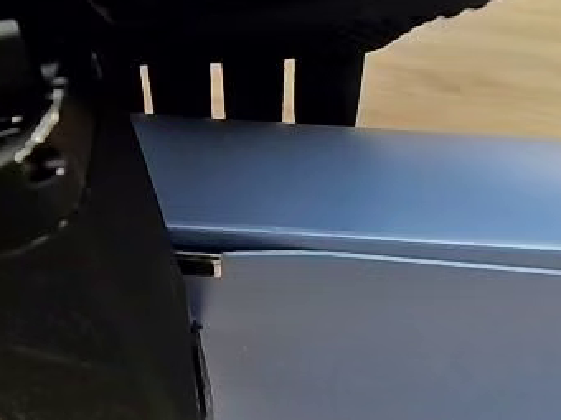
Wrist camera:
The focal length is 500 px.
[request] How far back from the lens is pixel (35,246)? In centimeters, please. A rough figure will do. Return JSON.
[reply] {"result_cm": 6}
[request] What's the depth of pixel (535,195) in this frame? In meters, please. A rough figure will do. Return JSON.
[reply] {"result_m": 0.09}
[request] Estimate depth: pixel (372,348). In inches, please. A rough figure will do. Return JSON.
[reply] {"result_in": 4}
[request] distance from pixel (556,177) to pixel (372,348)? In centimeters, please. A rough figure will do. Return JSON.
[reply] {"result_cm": 4}
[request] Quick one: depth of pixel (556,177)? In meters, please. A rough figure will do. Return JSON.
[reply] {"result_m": 0.09}
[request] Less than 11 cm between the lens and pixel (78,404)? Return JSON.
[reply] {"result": true}
